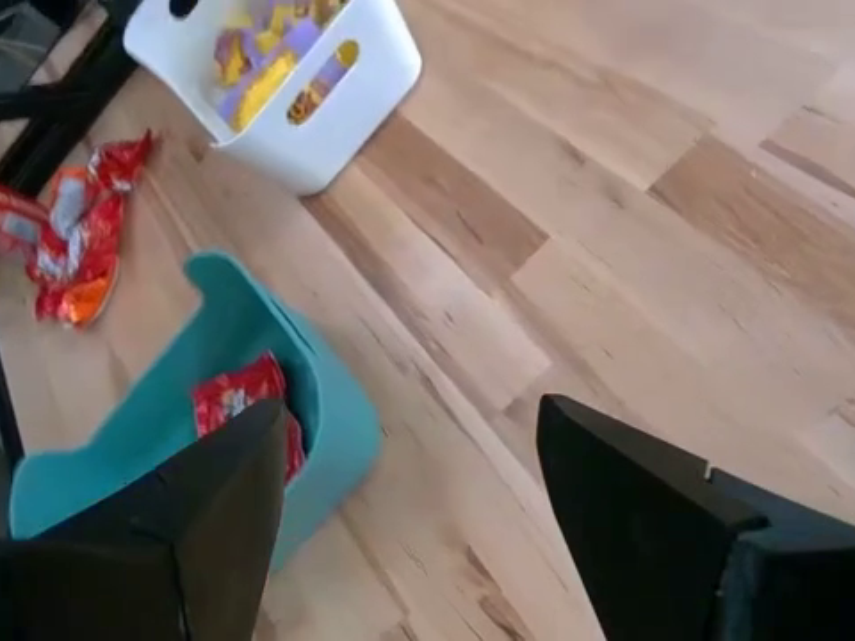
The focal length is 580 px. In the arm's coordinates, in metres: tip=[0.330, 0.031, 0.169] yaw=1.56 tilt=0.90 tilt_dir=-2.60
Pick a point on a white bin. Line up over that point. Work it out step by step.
White bin: pixel (301, 152)
Spot straight below the gripper: (615, 489)
Offset right in the picture ≈ -0.141 m
Offset up in the picture ≈ 0.199 m
Picture right, in the arm's axes = (cos(yaw), sin(yaw)) = (cos(1.56), sin(1.56)) = (0.011, 1.000)
Picture up, in the arm's axes = (-sin(yaw), cos(yaw)) = (-1.000, 0.011)
Move = offset right × picture right + offset up × picture up = -0.141 × (0.011, 1.000) + 0.199 × (-1.000, 0.011) = (-0.201, -0.139) m
Target = tip + move = (0.330, 0.031) + (-0.201, -0.139) = (0.129, -0.108) m
Distance to move = √((-0.201)² + (-0.139)²) = 0.244 m
Lined up to begin with (within 0.02 m)? 0.244 ≥ 0.02, so no
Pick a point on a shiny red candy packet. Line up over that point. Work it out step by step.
Shiny red candy packet: pixel (253, 383)
Spot straight below the gripper: (615, 489)
Offset right in the picture ≈ -0.192 m
Offset up in the picture ≈ 0.068 m
Picture right, in the arm's axes = (cos(yaw), sin(yaw)) = (cos(1.56), sin(1.56)) = (0.011, 1.000)
Picture up, in the arm's axes = (-sin(yaw), cos(yaw)) = (-1.000, 0.011)
Move = offset right × picture right + offset up × picture up = -0.192 × (0.011, 1.000) + 0.068 × (-1.000, 0.011) = (-0.070, -0.191) m
Target = tip + move = (0.330, 0.031) + (-0.070, -0.191) = (0.260, -0.160) m
Distance to move = √((-0.070)² + (-0.191)²) = 0.203 m
Lined up to begin with (within 0.02 m)? 0.203 ≥ 0.02, so no
